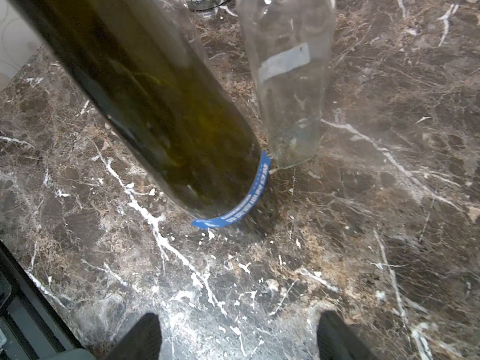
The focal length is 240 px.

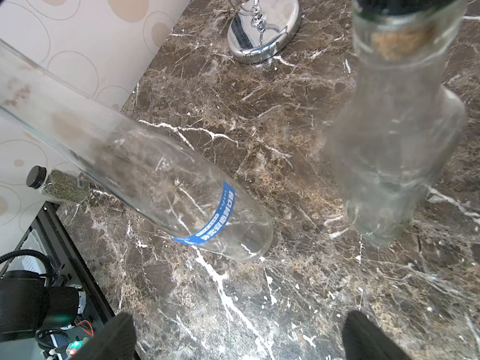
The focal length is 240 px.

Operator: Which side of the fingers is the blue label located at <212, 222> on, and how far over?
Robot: Left by 2.2 centimetres.
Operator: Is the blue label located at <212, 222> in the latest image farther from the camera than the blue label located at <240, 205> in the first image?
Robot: Yep.
